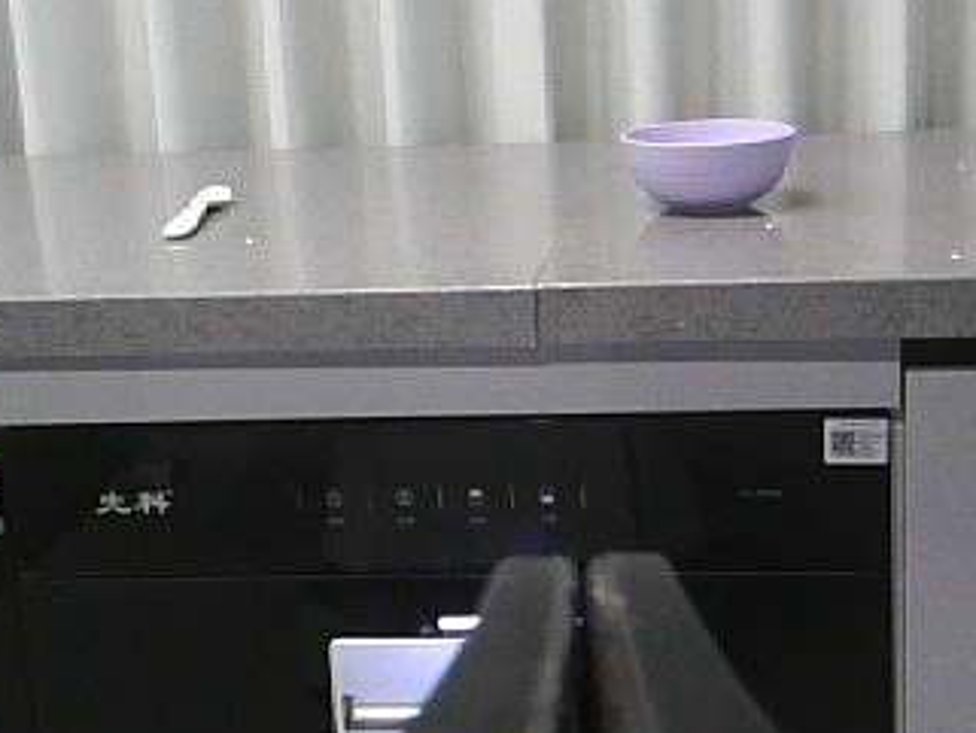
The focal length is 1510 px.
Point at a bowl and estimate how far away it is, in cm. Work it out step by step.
Position in the image: (703, 168)
Edges: (630, 165), (785, 165)
Apparent size = 785 − 630 = 155 px
Physical size ≈ 11.5 cm
Depth = focal length × physical size ÷ apparent size = 1510 × 11.5 ÷ 155 = 112.0 cm
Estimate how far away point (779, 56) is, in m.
1.524
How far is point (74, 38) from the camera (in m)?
1.616
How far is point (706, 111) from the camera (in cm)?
157.9
